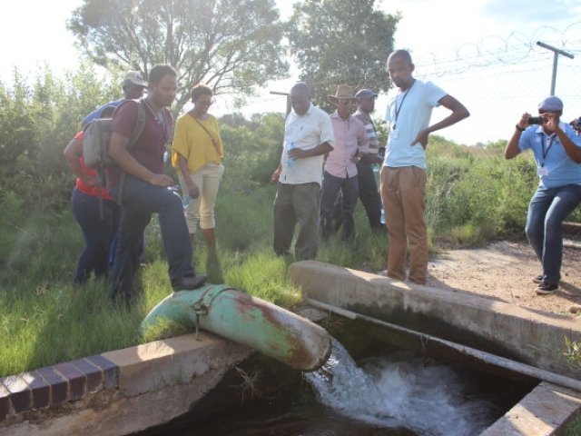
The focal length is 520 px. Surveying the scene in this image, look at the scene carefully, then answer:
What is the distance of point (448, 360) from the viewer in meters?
3.25

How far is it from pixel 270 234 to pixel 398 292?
3009mm

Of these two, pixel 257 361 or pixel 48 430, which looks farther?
pixel 257 361

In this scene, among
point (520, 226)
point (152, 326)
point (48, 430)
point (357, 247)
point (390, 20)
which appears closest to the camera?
point (48, 430)

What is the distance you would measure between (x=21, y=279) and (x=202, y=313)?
2465mm

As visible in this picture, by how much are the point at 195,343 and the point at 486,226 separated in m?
5.18

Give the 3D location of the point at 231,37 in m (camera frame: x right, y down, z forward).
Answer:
(-2.59, -7.97, 23.06)

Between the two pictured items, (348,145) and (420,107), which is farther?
(348,145)

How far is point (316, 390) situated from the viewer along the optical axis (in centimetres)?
326

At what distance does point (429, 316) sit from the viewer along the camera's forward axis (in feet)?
10.9

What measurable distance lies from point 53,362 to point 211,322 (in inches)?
32.1

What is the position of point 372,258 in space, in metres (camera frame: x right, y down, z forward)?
(0.81, 0.40, 5.17)

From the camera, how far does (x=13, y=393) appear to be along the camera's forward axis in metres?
2.21

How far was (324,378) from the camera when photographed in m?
3.29

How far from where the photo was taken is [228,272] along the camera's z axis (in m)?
4.18

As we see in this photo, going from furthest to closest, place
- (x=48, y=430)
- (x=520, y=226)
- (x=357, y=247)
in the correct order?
(x=520, y=226) > (x=357, y=247) > (x=48, y=430)

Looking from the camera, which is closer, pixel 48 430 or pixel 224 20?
pixel 48 430

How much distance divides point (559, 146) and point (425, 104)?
1367 millimetres

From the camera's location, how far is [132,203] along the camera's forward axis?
335 centimetres

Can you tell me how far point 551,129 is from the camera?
4.18 metres

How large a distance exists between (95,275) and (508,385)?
9.97 ft

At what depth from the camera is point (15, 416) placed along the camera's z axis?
222 cm

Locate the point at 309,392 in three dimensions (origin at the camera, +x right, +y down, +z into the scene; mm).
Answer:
(117, 1097, 3273)
